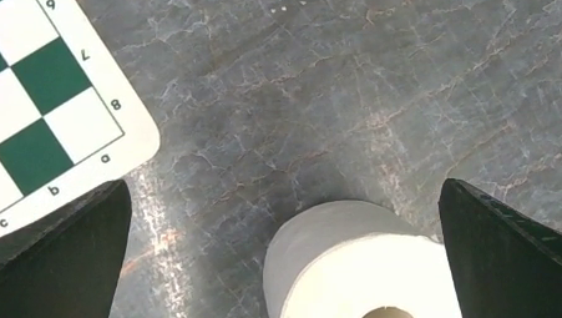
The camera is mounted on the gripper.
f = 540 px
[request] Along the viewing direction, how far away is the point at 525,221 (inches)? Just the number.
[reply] 4.4
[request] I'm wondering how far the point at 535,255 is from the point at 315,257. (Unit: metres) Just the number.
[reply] 0.180
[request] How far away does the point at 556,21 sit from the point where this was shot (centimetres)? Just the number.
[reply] 37.5
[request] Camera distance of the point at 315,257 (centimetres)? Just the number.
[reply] 26.8
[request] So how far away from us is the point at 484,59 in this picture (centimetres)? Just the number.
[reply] 37.1
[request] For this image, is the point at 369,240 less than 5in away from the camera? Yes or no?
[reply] no
